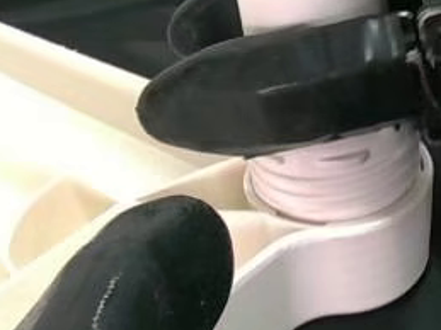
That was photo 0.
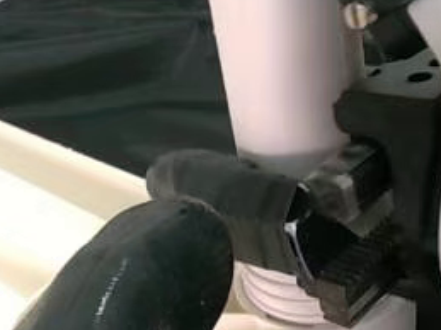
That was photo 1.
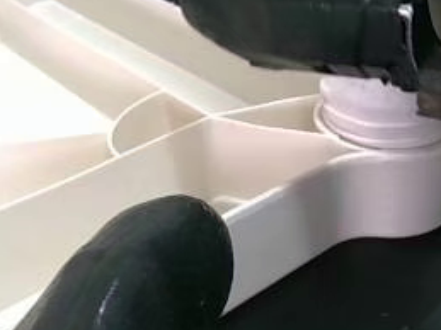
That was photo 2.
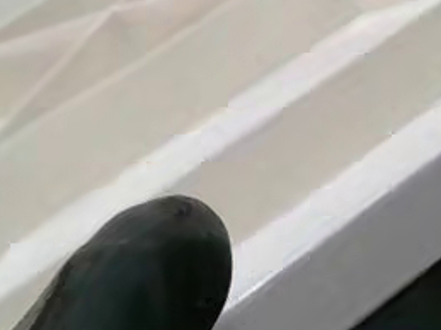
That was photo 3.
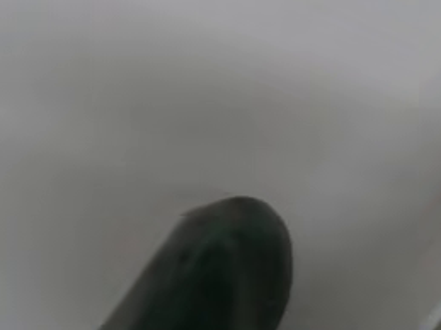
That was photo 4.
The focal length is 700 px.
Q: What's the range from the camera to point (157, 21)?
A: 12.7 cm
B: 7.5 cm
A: A
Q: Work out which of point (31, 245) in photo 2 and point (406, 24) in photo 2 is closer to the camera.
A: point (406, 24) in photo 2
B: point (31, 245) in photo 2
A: A
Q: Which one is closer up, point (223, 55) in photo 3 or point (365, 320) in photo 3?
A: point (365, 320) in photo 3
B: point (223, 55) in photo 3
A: A
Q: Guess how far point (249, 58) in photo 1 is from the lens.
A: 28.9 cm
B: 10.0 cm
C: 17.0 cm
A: C
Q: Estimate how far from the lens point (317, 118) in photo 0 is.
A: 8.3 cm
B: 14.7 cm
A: B
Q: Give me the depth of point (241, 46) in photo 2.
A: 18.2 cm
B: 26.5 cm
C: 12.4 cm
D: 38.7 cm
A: A
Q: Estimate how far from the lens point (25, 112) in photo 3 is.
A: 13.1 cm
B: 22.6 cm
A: B
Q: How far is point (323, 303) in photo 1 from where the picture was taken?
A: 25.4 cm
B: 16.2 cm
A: B
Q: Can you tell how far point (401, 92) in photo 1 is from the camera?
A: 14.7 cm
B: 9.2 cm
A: A
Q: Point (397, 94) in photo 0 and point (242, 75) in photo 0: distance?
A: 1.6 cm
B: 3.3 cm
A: B
